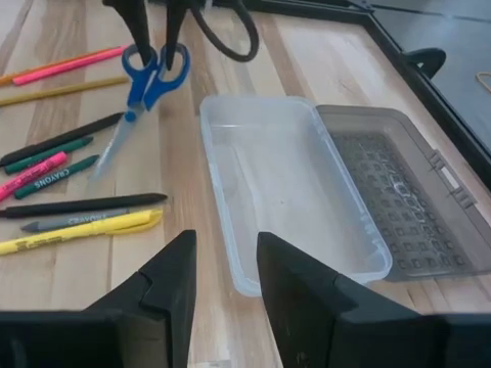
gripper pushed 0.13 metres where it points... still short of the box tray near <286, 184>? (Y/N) Y
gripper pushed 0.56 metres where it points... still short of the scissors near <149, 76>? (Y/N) N
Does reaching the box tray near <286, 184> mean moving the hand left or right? right
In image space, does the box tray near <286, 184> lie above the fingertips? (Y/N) Y
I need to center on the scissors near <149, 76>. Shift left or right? left
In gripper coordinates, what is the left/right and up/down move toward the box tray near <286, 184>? 0.081 metres to the right, 0.063 metres down
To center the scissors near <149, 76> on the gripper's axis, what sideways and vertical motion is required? 0.059 metres to the left, 0.042 metres up
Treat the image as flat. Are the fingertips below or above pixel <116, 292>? above
